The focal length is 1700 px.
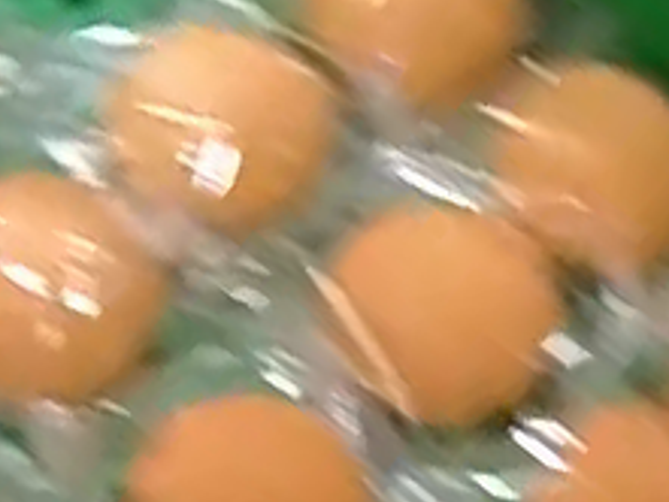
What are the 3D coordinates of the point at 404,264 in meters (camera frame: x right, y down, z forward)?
(0.025, 0.005, 0.618)

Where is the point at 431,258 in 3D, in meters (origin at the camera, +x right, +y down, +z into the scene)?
(0.035, 0.003, 0.620)

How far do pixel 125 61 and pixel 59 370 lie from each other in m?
0.113

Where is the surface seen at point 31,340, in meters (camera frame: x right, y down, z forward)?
(-0.097, 0.029, 0.545)

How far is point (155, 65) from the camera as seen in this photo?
1.928ft

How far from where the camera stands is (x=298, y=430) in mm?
544

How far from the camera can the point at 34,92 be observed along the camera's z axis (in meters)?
0.589

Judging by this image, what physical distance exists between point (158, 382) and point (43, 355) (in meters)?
0.038

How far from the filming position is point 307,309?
577 mm

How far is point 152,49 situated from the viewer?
59.1cm

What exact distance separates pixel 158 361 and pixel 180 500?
55 mm

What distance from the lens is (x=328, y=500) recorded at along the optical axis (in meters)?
0.543

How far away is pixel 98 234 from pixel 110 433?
6.5 cm

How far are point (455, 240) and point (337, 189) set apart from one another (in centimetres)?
5.3

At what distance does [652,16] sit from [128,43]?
0.186 meters

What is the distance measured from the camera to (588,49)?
0.637 meters

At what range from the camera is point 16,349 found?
0.545m
